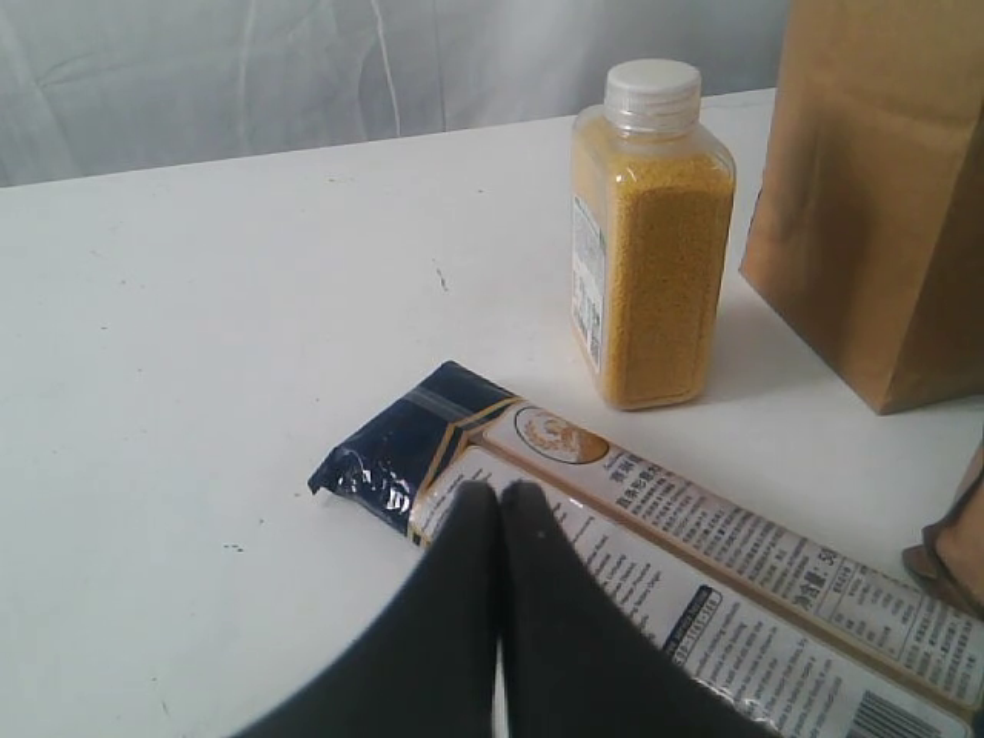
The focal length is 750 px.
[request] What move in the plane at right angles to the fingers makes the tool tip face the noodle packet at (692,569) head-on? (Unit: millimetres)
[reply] 70 to the right, 99 down
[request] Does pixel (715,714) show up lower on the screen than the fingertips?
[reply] yes
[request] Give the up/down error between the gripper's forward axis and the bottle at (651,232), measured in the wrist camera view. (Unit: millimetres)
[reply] 2 up
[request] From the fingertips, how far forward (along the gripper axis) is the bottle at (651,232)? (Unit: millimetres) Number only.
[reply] 205
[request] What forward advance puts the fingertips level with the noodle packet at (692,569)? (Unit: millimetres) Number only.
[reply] 120
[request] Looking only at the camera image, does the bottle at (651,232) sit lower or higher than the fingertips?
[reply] higher
